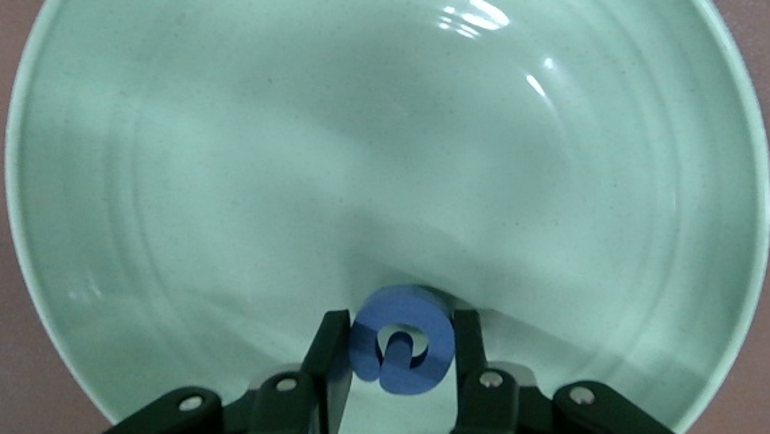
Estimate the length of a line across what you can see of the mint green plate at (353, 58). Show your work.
Real size ≈ 18.9 cm
Opposite edges: (10, 115), (764, 131)
Size in pixels = √((764 - 10)² + (131 - 115)²) = 754 px
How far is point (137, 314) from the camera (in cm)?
16.0
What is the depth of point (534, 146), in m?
0.146
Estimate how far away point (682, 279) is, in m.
0.143
